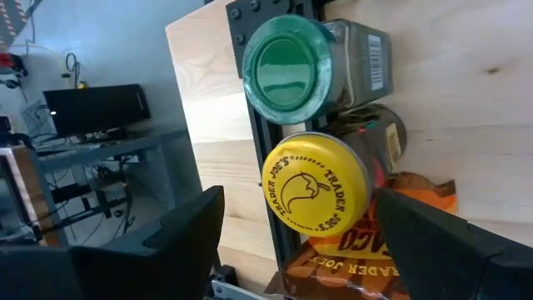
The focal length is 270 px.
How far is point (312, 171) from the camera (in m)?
0.111
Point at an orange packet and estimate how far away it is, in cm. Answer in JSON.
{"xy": [379, 249], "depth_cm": 13.5}
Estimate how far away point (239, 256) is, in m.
0.341
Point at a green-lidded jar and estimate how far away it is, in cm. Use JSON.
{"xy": [286, 71], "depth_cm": 10.9}
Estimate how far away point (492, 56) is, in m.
0.151
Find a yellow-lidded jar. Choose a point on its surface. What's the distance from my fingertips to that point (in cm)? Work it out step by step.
Where the fingertips would meet: at (293, 200), depth ≈ 11.0 cm
Yellow-lidded jar: at (315, 185), depth ≈ 11.2 cm
Ahead = object depth - fingertip depth = 11.2 - 11.0 = 0.2 cm
Right of the fingertips ≈ 0.9 cm
Down from the fingertips ≈ -0.6 cm
Distance = √(ahead² + right² + down²) = √(0.2² + 0.9² + (-0.6)²) = 1.1 cm
